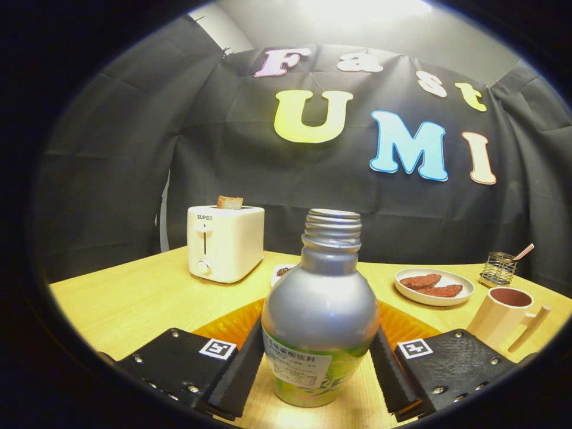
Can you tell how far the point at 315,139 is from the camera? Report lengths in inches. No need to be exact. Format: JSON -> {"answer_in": 26}
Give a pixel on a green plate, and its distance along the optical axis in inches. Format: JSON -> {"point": null, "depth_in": null}
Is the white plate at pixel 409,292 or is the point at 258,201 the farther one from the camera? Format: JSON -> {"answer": "point at 258,201"}
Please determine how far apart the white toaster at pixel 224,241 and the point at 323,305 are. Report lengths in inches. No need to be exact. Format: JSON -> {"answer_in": 11}
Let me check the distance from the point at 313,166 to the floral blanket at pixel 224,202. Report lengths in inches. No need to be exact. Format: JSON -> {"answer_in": null}
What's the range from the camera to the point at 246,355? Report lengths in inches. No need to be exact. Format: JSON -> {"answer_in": 3}
